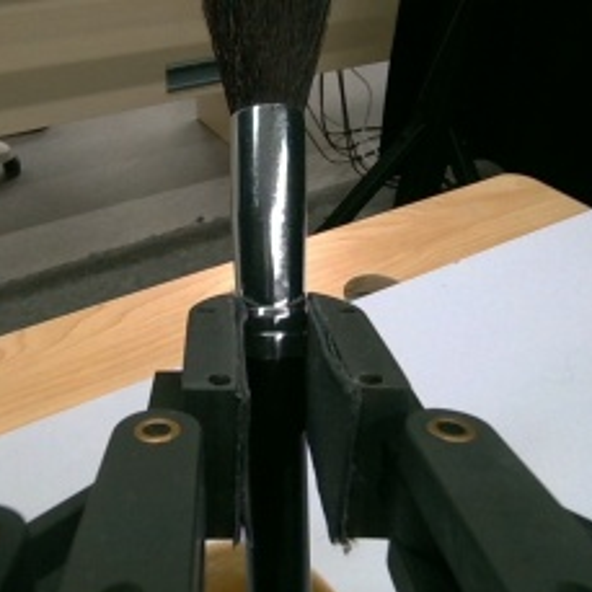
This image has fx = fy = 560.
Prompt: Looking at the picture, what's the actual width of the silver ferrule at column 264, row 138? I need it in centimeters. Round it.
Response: 1 centimeter.

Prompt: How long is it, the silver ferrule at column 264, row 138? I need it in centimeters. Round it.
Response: 4 centimeters.

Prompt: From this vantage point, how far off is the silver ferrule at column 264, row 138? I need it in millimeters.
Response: 87 millimeters.

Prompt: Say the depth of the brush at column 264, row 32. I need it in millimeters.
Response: 85 millimeters.

